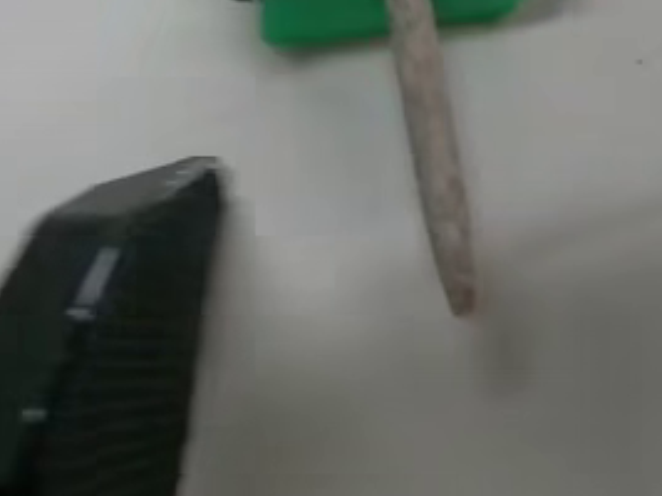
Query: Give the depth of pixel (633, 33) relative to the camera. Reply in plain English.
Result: The camera is separated from pixel (633, 33) by 11 cm.
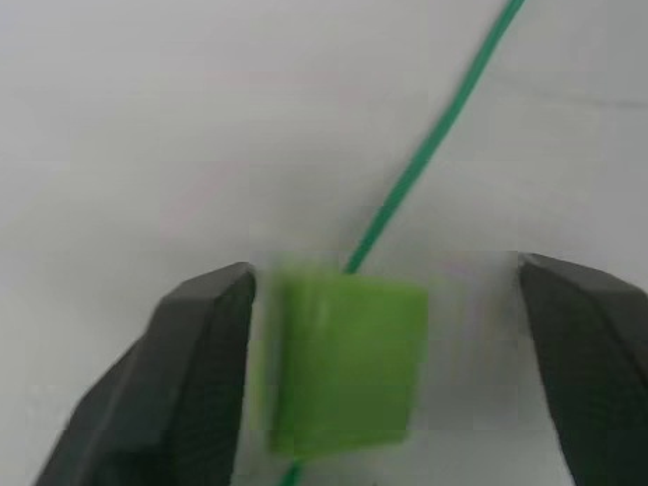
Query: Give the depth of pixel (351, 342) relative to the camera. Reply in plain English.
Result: The camera is separated from pixel (351, 342) by 9 cm.
